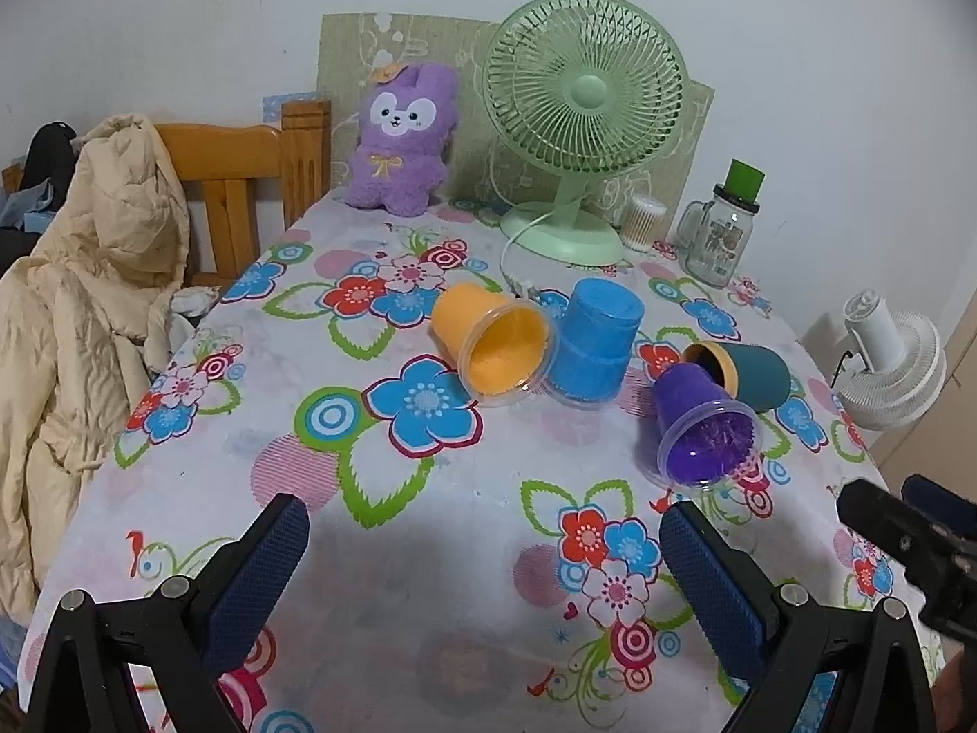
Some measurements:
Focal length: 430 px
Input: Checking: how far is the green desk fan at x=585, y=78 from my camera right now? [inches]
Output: It's roughly 12.9 inches from the lens.
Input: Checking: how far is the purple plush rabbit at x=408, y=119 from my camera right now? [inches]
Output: It's roughly 18.7 inches from the lens.
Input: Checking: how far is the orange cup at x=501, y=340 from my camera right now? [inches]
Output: It's roughly 13.1 inches from the lens.
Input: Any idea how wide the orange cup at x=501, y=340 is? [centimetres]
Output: roughly 7.1 centimetres
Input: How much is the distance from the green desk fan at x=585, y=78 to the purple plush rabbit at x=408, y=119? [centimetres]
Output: I'd say 24.8 centimetres.
